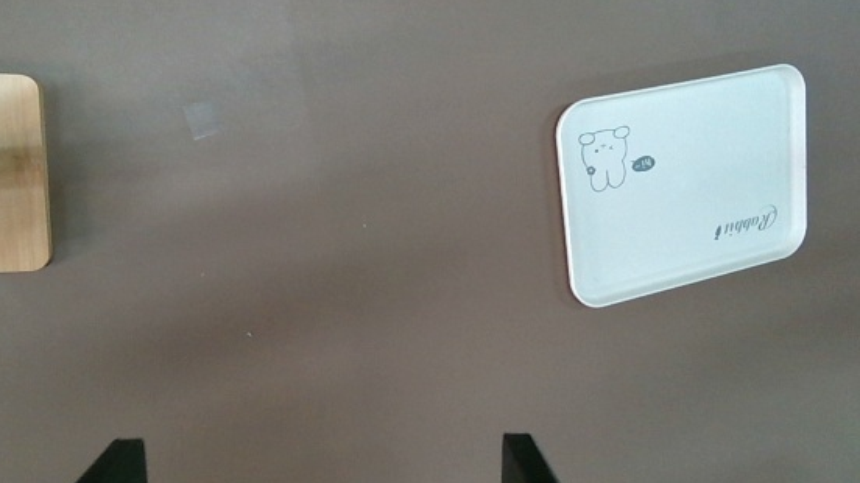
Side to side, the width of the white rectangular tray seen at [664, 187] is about 217 millimetres.
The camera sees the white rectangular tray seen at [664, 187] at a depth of 643 millimetres.
